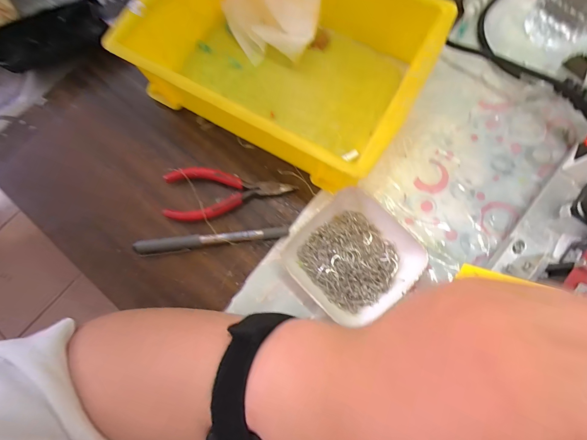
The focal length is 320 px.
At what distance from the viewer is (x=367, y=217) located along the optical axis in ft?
0.92

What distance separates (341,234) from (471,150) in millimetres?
156

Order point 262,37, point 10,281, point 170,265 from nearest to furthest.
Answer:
1. point 170,265
2. point 262,37
3. point 10,281

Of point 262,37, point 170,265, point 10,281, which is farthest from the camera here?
point 10,281

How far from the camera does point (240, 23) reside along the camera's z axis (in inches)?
12.43

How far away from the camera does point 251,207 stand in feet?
0.99

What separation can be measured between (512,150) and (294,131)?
212 mm

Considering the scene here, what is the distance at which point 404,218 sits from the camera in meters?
0.29

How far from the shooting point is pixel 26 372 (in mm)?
182

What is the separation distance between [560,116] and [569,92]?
0.174 feet

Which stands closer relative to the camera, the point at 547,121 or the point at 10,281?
the point at 547,121

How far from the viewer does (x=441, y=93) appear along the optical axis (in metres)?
0.31

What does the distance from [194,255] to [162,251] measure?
2.8cm

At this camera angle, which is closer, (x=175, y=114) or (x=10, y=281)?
(x=175, y=114)

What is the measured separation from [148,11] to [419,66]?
23.5 cm

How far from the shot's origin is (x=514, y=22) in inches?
13.00

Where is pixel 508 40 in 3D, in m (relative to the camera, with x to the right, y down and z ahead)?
(0.226, -0.190, 0.323)

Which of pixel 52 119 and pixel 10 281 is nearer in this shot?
pixel 52 119

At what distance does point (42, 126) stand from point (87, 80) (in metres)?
0.07

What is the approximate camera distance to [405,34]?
0.27 metres

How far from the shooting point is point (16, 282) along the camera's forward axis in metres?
1.18

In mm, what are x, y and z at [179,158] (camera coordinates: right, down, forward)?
(-112, -61, 310)

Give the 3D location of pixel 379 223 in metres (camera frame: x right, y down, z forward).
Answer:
(0.076, 0.003, 0.280)
